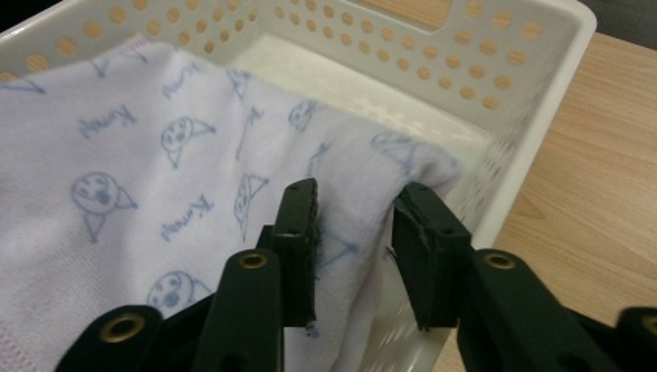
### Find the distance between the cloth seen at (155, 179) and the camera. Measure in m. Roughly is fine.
I'd say 0.16 m.

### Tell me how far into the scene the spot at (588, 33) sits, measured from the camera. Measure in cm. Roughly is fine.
Roughly 14 cm.

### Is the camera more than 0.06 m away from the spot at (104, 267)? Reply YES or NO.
YES

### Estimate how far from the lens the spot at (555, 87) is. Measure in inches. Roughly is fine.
Somewhere near 5 in.

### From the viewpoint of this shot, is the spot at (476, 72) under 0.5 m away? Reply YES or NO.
YES

